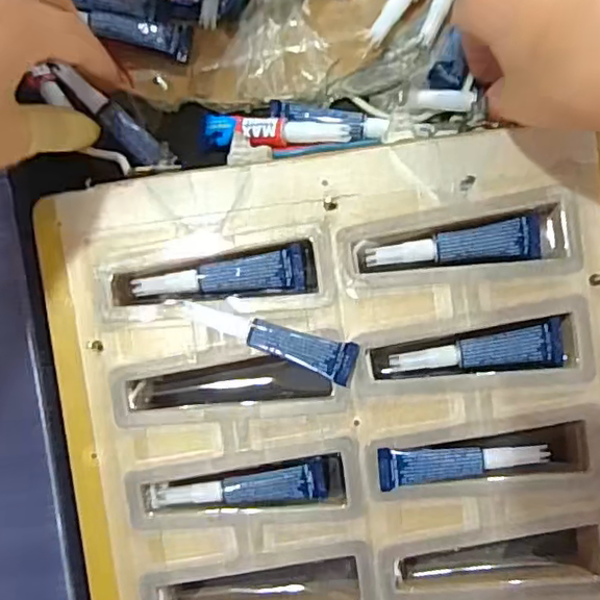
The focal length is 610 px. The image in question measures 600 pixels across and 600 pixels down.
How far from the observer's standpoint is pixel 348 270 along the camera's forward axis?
28.7 centimetres

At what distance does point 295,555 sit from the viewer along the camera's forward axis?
10.94 inches

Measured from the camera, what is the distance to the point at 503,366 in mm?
275

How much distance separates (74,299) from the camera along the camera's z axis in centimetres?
29.9

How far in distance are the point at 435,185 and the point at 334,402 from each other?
109 mm

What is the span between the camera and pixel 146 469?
0.290 metres

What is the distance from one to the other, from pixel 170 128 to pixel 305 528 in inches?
8.41

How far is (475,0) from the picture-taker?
9.54 inches

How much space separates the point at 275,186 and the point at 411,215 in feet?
0.209

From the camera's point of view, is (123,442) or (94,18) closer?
(123,442)

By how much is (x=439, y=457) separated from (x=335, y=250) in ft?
0.349

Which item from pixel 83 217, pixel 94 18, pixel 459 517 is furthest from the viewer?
pixel 94 18

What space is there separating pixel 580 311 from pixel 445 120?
0.391 ft

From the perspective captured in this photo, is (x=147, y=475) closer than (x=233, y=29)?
Yes

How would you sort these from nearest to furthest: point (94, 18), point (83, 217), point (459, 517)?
point (459, 517) < point (83, 217) < point (94, 18)

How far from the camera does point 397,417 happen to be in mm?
278

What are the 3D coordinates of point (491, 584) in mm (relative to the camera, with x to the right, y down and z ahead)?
(91, 135, 269)

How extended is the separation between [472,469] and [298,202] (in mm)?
146

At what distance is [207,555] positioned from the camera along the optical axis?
0.281 metres

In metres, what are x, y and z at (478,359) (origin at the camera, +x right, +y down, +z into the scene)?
(0.083, 0.028, 0.276)

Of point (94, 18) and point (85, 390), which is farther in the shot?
point (94, 18)

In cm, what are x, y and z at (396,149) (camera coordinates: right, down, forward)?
(4.5, -6.8, 29.0)

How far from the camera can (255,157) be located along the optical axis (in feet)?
1.009
